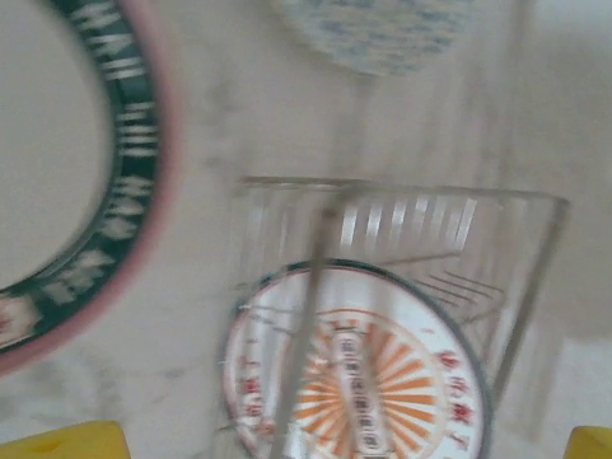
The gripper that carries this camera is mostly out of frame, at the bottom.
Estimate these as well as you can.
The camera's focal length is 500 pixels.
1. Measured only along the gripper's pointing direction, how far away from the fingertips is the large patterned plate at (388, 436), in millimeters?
Looks like 159 mm.
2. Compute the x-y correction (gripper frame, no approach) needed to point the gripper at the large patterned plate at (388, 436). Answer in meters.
Move the gripper 0.026 m right and 0.157 m down.
